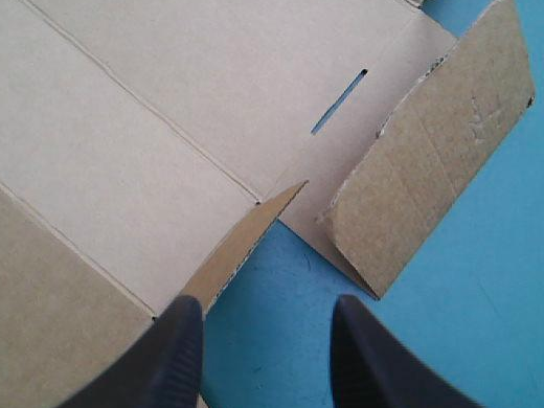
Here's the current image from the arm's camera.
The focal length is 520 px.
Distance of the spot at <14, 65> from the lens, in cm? ~34.2 centimetres
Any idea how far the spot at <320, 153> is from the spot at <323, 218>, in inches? ~3.4 inches
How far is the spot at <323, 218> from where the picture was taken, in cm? ~27.6 centimetres
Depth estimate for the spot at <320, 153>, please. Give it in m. ~0.352 metres
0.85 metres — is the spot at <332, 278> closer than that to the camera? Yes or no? yes
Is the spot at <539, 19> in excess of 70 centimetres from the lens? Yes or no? no
